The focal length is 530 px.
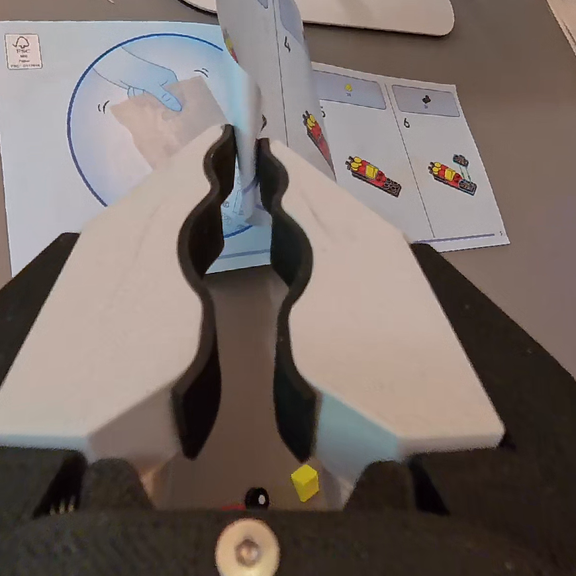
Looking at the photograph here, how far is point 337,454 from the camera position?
7.7 centimetres

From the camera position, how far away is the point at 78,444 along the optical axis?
67mm

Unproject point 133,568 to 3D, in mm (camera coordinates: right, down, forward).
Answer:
(-15, 25, 54)

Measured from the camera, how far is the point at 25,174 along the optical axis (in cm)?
16.8

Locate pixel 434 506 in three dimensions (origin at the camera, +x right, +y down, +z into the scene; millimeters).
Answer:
(16, 23, 66)

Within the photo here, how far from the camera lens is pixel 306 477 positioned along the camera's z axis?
0.202m

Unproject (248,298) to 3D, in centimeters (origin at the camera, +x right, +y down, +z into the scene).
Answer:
(-1.6, 0.1, 20.8)

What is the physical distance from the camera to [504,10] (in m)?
0.394

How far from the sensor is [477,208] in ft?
1.000

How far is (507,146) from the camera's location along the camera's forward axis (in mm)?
343

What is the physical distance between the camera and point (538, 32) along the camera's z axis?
41.6cm

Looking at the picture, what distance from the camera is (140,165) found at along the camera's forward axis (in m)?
0.190
